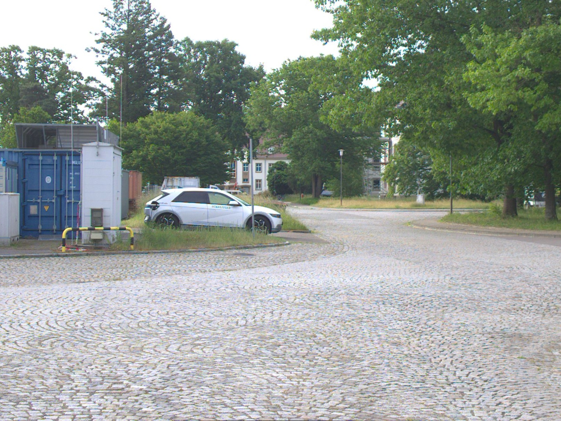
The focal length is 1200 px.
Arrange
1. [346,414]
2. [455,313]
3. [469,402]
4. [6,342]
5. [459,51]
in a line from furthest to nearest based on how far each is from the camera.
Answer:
[459,51] → [455,313] → [6,342] → [469,402] → [346,414]

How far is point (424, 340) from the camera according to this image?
1345cm

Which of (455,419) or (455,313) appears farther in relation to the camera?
(455,313)

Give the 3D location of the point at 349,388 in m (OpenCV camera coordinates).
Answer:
(0.57, 1.46, 9.92)

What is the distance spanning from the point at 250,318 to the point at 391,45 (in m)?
36.0

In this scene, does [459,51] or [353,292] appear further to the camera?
[459,51]

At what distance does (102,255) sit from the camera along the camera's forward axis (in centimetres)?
2910

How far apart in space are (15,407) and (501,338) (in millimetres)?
7065

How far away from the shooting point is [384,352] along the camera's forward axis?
1226 centimetres

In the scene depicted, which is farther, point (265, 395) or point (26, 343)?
point (26, 343)

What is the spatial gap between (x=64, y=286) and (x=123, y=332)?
7338 millimetres

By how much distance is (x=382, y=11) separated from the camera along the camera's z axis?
5028 centimetres

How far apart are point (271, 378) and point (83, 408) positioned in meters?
2.22

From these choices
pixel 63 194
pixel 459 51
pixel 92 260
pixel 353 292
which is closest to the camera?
pixel 353 292

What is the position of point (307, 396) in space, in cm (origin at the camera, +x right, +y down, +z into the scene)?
(21, 146, 950)

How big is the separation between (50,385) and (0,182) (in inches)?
933

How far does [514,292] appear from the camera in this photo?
19.7 m

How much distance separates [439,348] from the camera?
41.7 feet

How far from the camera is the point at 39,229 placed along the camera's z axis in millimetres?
34724

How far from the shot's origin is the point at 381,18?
164ft

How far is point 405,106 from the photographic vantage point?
55.1m

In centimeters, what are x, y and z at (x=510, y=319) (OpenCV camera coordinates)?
(312, 147, 1634)

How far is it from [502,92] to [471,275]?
75.6 ft
